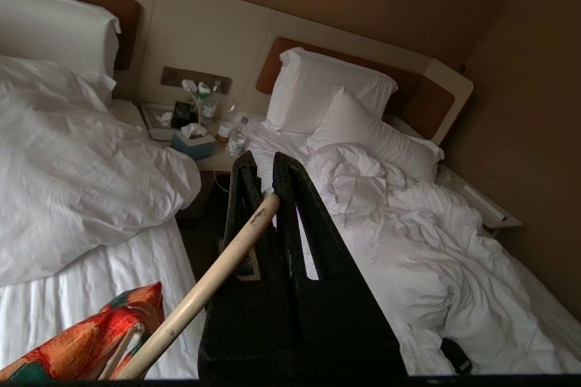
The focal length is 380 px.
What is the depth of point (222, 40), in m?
1.711
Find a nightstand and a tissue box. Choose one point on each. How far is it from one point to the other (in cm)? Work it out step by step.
Nightstand: at (498, 219), depth: about 187.5 cm
Tissue box: at (196, 147), depth: about 158.0 cm
Offset in the image plane: about 151.6 cm
Depth offset = 187.5 - 158.0 = 29.5 cm
Straight-line distance = sqrt(offset in the image plane^2 + depth offset^2) = sqrt(151.6^2 + 29.5^2) = 154.4 cm
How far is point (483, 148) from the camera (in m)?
2.352
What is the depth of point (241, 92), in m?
1.939
